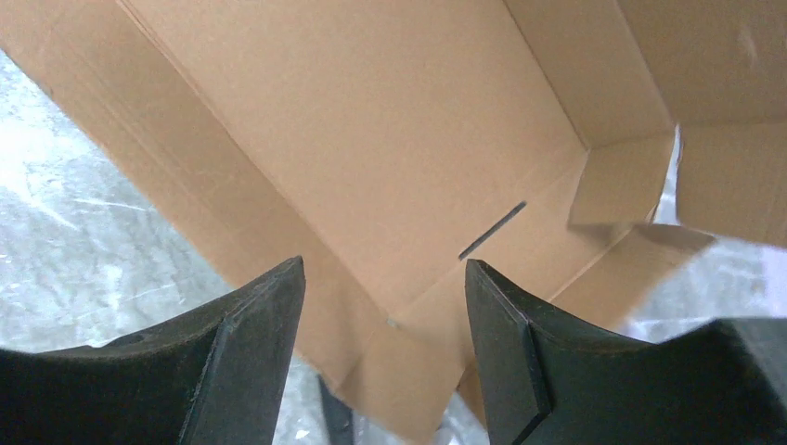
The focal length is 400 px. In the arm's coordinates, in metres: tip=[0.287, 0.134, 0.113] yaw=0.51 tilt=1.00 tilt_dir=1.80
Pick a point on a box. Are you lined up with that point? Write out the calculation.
Box: pixel (383, 138)
Spot straight below the gripper: (325, 263)
Gap right in the image ≈ 0.032 m
Gap up in the image ≈ 0.076 m
Image right, in the arm's axes = (cos(yaw), sin(yaw)) = (cos(0.51), sin(0.51)) = (0.873, 0.488)
Image up, in the arm's axes = (-sin(yaw), cos(yaw)) = (-0.488, 0.873)
Move = gap right × image right + gap up × image up = 0.032 × (0.873, 0.488) + 0.076 × (-0.488, 0.873) = (-0.009, 0.082) m
New position = tip + move = (0.287, 0.134) + (-0.009, 0.082) = (0.278, 0.216) m
Distance to move = √((-0.009)² + 0.082²) = 0.082 m
Lined up (within 0.02 m)? 0.082 ≥ 0.02, so no
